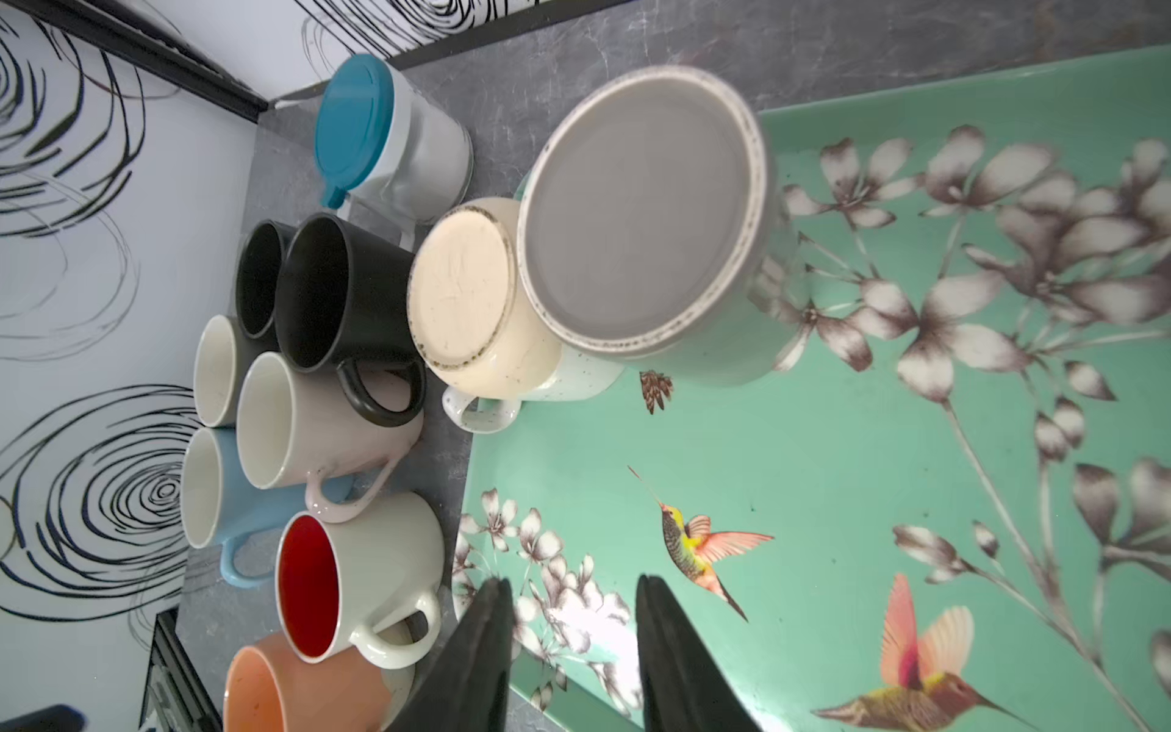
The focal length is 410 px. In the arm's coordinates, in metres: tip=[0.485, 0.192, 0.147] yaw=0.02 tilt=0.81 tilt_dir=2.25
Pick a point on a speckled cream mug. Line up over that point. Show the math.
Speckled cream mug: pixel (482, 337)
Spot straight below the gripper: (709, 505)
Error right in the picture ≈ -0.064 m
Error up in the picture ≈ 0.071 m
Picture right, in the arm's axes = (cos(yaw), sin(yaw)) = (cos(0.02), sin(0.02)) = (1.000, 0.020)
Picture up, in the arm's axes = (-sin(yaw), cos(yaw)) = (-0.020, 1.000)
Move = error right × picture right + error up × picture up = -0.064 × (1.000, 0.020) + 0.071 × (-0.020, 1.000) = (-0.065, 0.070) m
New position = tip + move = (0.485, 0.192) + (-0.065, 0.070) = (0.420, 0.262) m
Length of the move = √((-0.065)² + 0.070²) = 0.096 m
Already lined up (within 0.02 m)? 0.096 ≥ 0.02, so no
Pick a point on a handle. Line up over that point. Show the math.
Handle: pixel (384, 654)
Spot straight below the gripper: (709, 505)
Error right in the picture ≈ -0.180 m
Error up in the picture ≈ -0.087 m
Picture right, in the arm's axes = (cos(yaw), sin(yaw)) = (cos(0.02), sin(0.02)) = (1.000, 0.020)
Picture up, in the arm's axes = (-sin(yaw), cos(yaw)) = (-0.020, 1.000)
Move = error right × picture right + error up × picture up = -0.180 × (1.000, 0.020) + (-0.087) × (-0.020, 1.000) = (-0.178, -0.091) m
New position = tip + move = (0.485, 0.192) + (-0.178, -0.091) = (0.307, 0.101) m
Length of the move = √((-0.178)² + (-0.091)²) = 0.200 m
Already lined up (within 0.02 m)? 0.200 ≥ 0.02, so no
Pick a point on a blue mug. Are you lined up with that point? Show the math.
Blue mug: pixel (229, 509)
Spot straight below the gripper: (709, 505)
Error right in the picture ≈ -0.310 m
Error up in the picture ≈ -0.016 m
Picture right, in the arm's axes = (cos(yaw), sin(yaw)) = (cos(0.02), sin(0.02)) = (1.000, 0.020)
Picture up, in the arm's axes = (-sin(yaw), cos(yaw)) = (-0.020, 1.000)
Move = error right × picture right + error up × picture up = -0.310 × (1.000, 0.020) + (-0.016) × (-0.020, 1.000) = (-0.310, -0.022) m
New position = tip + move = (0.485, 0.192) + (-0.310, -0.022) = (0.175, 0.170) m
Length of the move = √((-0.310)² + (-0.022)²) = 0.311 m
Lined up (within 0.02 m)? 0.311 ≥ 0.02, so no
